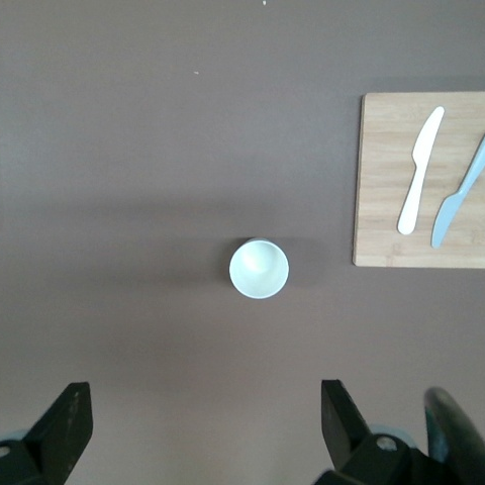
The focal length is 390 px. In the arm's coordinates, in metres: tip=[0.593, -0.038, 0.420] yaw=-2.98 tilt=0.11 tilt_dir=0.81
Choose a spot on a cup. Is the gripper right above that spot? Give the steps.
Cup: pixel (260, 268)
Going straight down, the gripper lands at: (244, 239)
Gap right in the image ≈ 0.020 m
Gap up in the image ≈ -0.052 m
Image right, in the arm's axes = (cos(yaw), sin(yaw)) = (cos(-2.98), sin(-2.98)) = (-0.987, -0.161)
Image up, in the arm's axes = (-sin(yaw), cos(yaw)) = (0.161, -0.987)
Move = gap right * image right + gap up * image up = 0.020 * (-0.987, -0.161) + (-0.052) * (0.161, -0.987) = (-0.028, 0.048) m
Target = tip + move = (0.593, -0.038) + (-0.028, 0.048) = (0.565, 0.010) m
Length of the move = sqrt((-0.028)^2 + 0.048^2) = 0.056 m
Lined up (within 0.02 m)? 0.056 >= 0.02, so no
